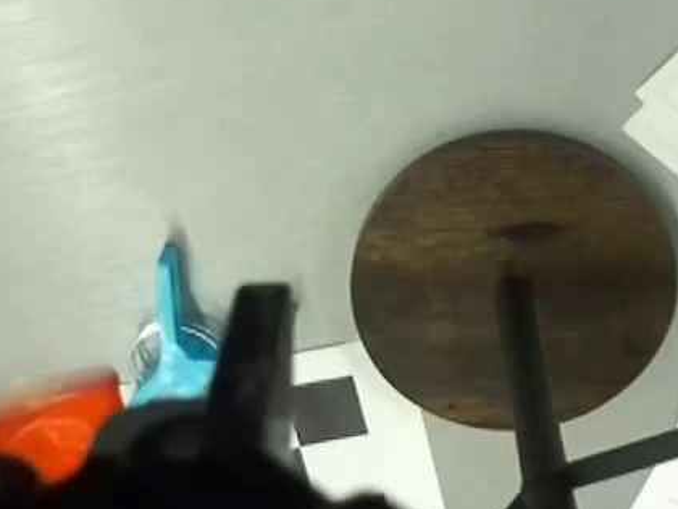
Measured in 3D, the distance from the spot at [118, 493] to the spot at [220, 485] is 0.011 m.
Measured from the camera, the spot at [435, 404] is 0.646 m away.
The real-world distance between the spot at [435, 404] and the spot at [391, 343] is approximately 0.044 m.
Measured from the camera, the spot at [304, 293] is 0.636 m away.
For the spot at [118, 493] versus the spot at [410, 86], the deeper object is the spot at [410, 86].
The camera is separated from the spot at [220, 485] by 0.111 m.
